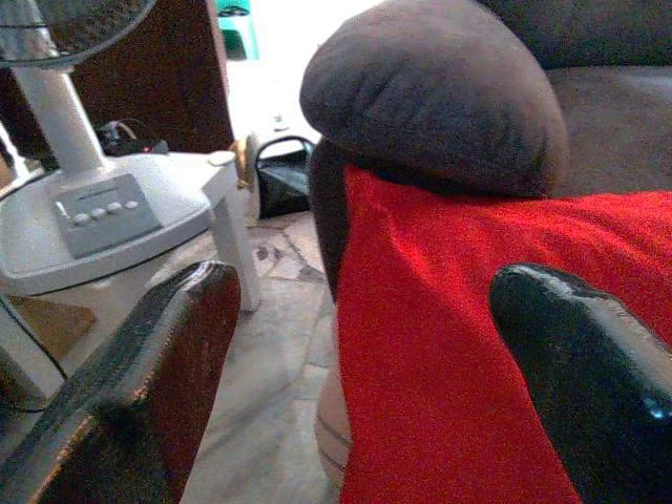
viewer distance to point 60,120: 49 cm
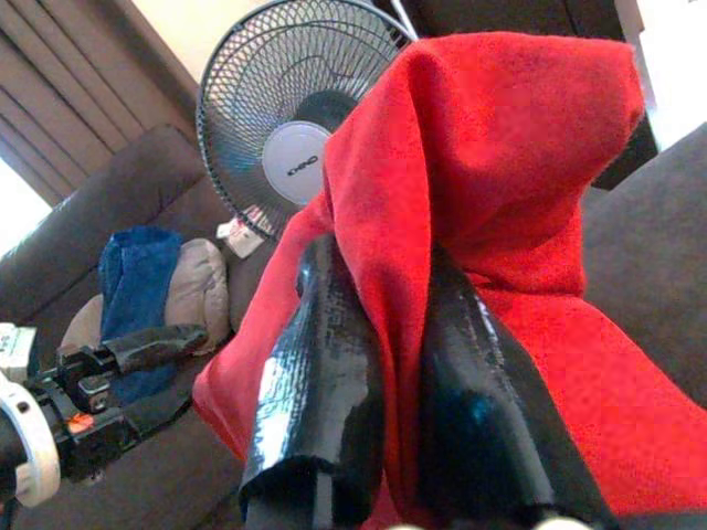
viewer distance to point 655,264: 35 cm
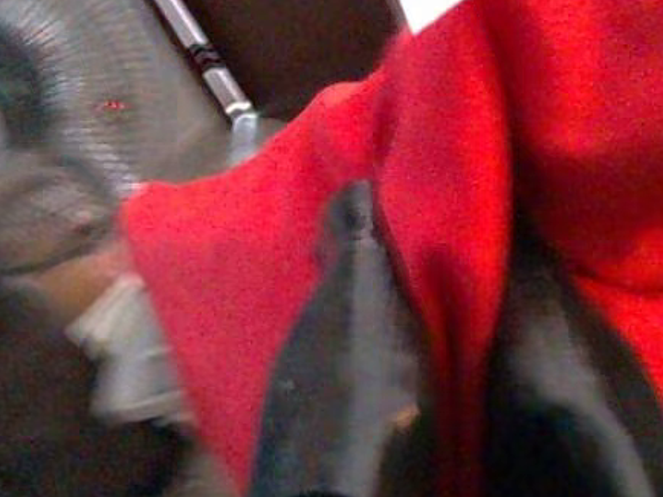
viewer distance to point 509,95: 7 cm
